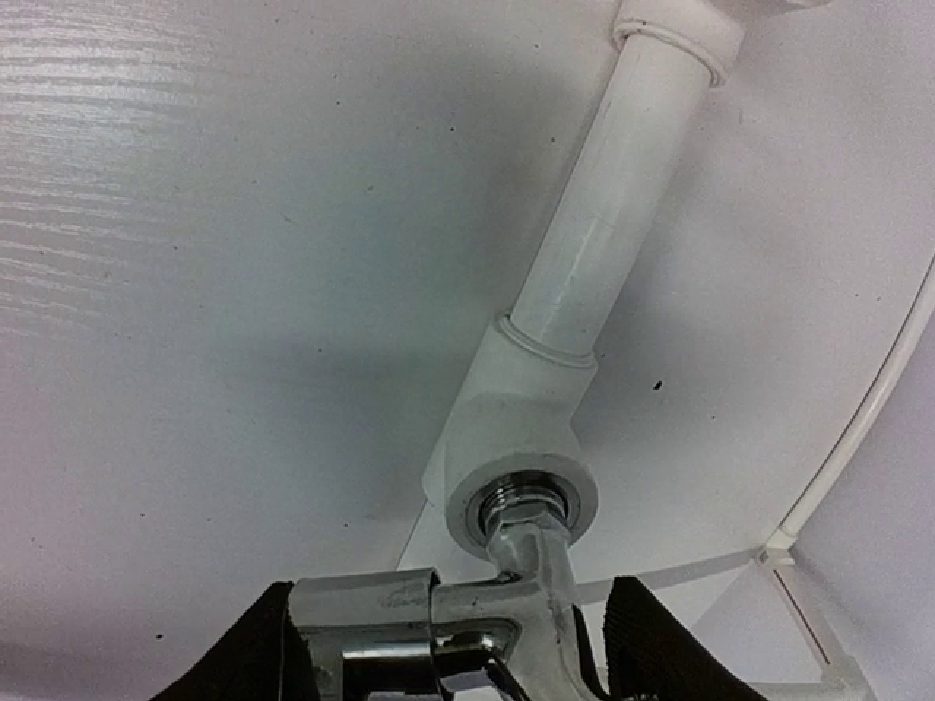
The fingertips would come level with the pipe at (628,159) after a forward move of 6.3 centimetres.
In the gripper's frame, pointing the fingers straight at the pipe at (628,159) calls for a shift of 4.1 centimetres to the right and 7.9 centimetres up.
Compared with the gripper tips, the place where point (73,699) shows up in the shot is lower.
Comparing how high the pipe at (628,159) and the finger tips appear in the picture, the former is higher.
